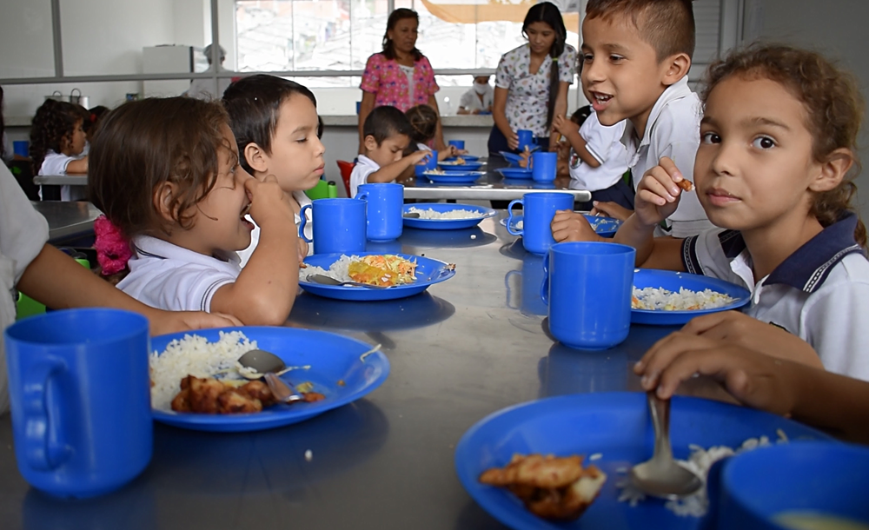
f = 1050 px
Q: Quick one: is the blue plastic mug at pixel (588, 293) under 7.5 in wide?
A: Yes.
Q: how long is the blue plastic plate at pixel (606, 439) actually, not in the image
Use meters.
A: About 0.257 m.
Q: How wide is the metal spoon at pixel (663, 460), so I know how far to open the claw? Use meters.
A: About 0.040 m.
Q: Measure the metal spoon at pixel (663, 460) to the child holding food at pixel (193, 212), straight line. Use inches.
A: About 24.5 in.
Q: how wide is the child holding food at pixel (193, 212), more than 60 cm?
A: No.
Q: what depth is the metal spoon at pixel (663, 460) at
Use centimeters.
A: About 69.7 cm.
